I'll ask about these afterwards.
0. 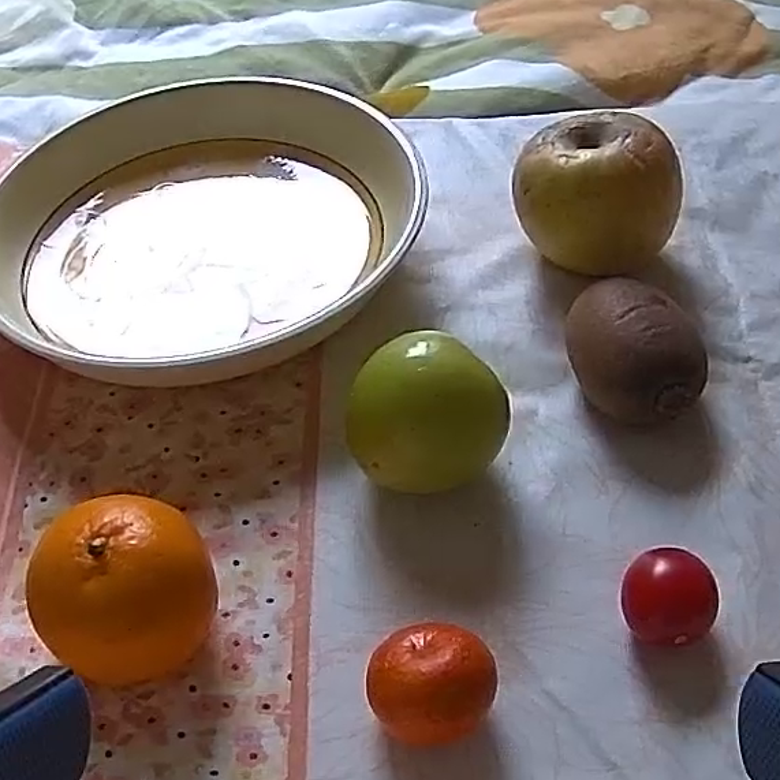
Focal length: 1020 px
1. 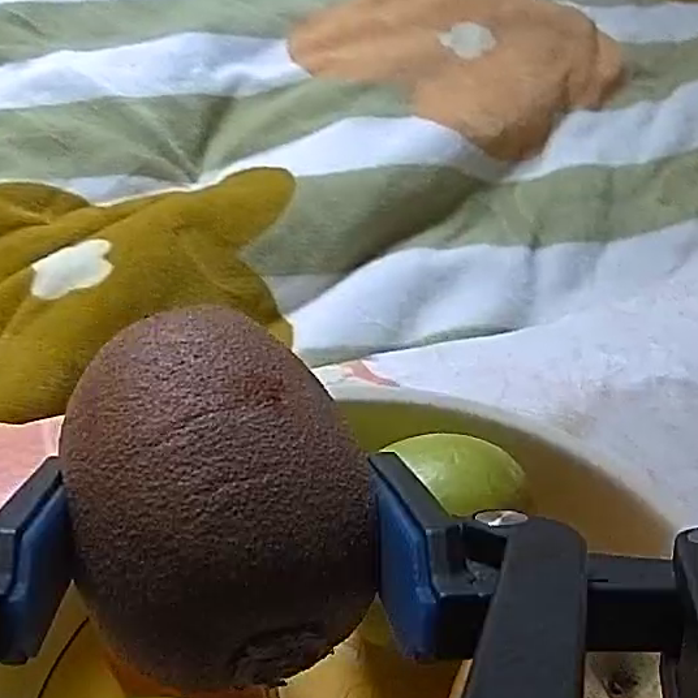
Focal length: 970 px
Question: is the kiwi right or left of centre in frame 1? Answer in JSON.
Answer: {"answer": "left"}

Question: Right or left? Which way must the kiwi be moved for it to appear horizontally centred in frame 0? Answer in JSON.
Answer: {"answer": "left"}

